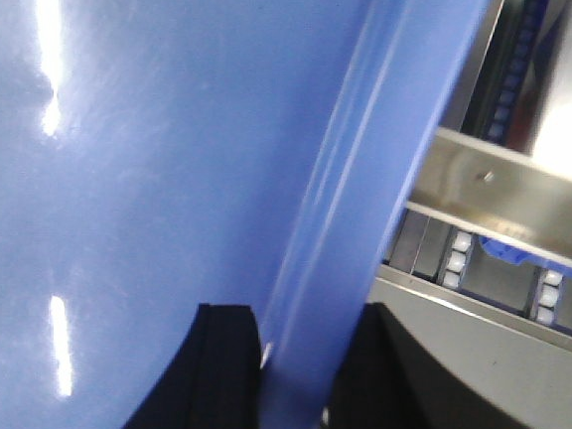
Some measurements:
The surface at column 570, row 3 further away than the surface at column 17, row 227? Format: JSON
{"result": true}
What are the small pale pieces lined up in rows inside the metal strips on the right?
They look like small rollers set in metal tracks.
The spot at column 150, row 181 is less than 100 millimeters from camera, true? Format: JSON
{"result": false}
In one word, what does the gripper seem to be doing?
Grasping
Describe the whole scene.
A large, shiny blue object with a curved edge fills much of the view, with two dark gripper fingertips at its lower edge. To the right are metal rails, with rows of small pale pieces and a bright blue part between them. A plain grey surface shows at the lower right.
Tell which is farther away: the surface at column 360, row 320 or the surface at column 280, row 272. Format: JSON
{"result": "surface at column 280, row 272"}
